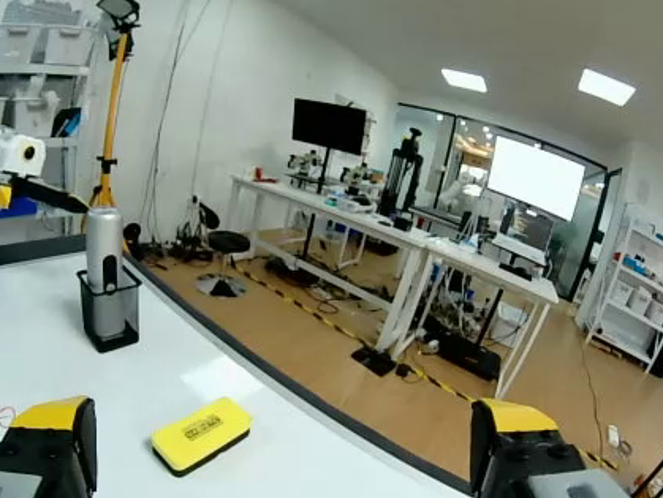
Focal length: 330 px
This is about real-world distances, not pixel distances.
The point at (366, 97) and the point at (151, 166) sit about 354 centimeters from each other.
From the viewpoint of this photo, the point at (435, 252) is 171 centimeters away.
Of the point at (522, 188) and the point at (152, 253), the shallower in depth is the point at (522, 188).
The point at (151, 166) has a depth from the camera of 240 centimeters.
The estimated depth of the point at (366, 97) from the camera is 477 centimeters.
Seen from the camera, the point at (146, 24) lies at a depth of 189 centimeters.
